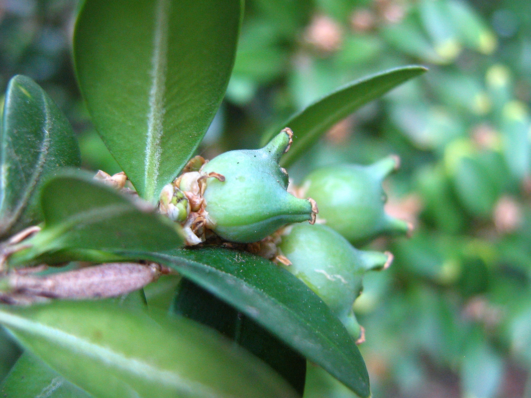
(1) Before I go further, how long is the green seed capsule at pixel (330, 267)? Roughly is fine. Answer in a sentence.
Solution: The true length of the green seed capsule at pixel (330, 267), not its pixel size, is 11 millimeters.
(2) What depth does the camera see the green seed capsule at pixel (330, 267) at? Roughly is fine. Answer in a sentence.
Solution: The range from the camera to the green seed capsule at pixel (330, 267) is 50 millimeters.
